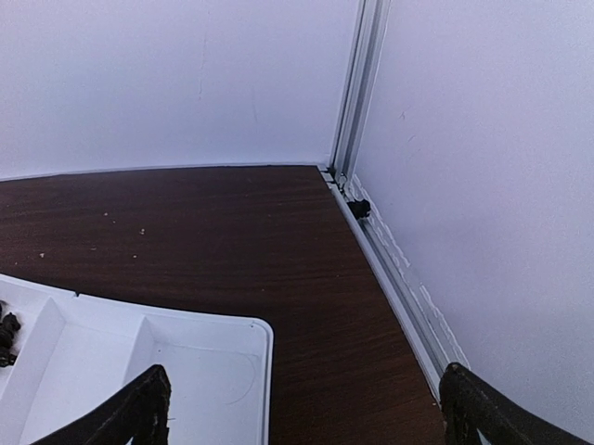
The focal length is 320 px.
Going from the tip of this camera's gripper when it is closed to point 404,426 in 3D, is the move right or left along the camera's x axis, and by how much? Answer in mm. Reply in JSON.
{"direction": "right", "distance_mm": 67}

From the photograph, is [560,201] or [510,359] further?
[510,359]

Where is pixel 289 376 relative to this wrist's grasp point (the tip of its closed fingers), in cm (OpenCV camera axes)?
(-1.0, 5.3, 10.5)

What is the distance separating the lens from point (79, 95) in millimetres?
323

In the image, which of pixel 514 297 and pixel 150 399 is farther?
pixel 514 297

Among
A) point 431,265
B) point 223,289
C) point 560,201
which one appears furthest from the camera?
point 431,265

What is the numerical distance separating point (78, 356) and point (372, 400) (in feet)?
0.69

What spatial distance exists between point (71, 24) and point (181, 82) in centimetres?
17.5

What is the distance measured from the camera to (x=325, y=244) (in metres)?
0.31

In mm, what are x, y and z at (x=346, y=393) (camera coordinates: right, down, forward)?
(30, 118, 191)

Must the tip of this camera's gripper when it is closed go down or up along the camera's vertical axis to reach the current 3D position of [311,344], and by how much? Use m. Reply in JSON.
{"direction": "down", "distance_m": 0.037}

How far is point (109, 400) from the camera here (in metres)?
0.06

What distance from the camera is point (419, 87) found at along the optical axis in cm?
29.8

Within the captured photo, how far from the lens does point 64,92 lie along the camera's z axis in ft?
1.02

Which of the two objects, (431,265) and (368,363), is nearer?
(368,363)

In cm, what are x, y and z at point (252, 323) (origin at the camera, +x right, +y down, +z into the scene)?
(-3.0, 6.3, 18.6)

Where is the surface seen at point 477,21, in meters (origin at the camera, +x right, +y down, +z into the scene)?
(0.148, -0.167, 0.200)

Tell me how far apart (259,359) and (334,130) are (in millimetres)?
351

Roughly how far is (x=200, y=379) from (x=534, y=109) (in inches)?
11.31

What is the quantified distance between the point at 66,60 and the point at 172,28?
14.9cm

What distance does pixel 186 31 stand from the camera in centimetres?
31.9

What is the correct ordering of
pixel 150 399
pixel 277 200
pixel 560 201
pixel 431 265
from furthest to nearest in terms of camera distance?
pixel 277 200, pixel 431 265, pixel 560 201, pixel 150 399

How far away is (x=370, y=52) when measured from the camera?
36.9 cm

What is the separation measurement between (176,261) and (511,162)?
28.6 centimetres

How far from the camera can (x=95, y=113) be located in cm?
34.5

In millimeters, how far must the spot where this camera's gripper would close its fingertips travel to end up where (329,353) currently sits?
132

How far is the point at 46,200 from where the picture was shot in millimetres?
301
